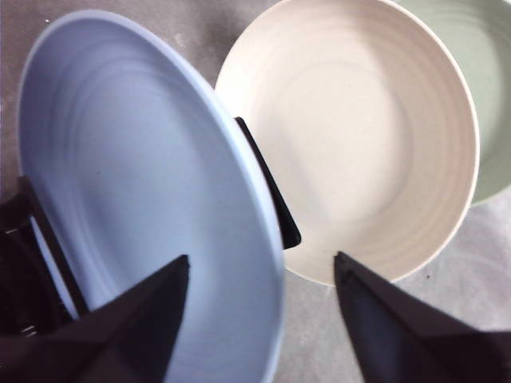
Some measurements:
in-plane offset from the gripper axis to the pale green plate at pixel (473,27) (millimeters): 172 right / 93 up
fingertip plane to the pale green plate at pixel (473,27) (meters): 0.221
